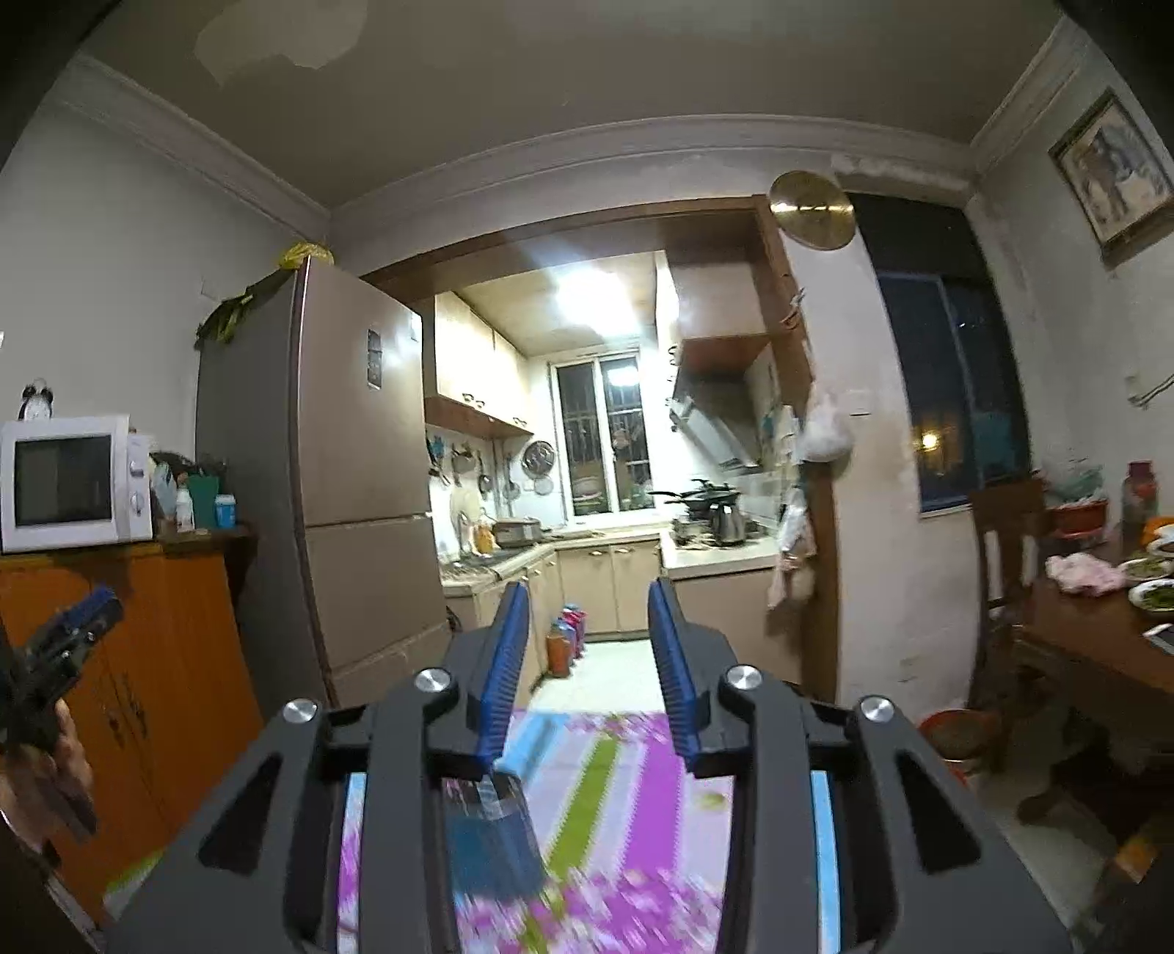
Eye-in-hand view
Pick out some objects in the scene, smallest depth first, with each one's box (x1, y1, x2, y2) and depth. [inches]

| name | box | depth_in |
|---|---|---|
| blue plastic container | [214, 494, 236, 529] | 32.7 |
| gray refrigerator | [196, 259, 450, 716] | 36.6 |
| white plastic bag | [798, 379, 854, 462] | 50.5 |
| round gold plate | [768, 171, 856, 250] | 51.8 |
| white plastic bag | [767, 486, 816, 610] | 56.4 |
| silver kettle | [709, 500, 746, 546] | 80.5 |

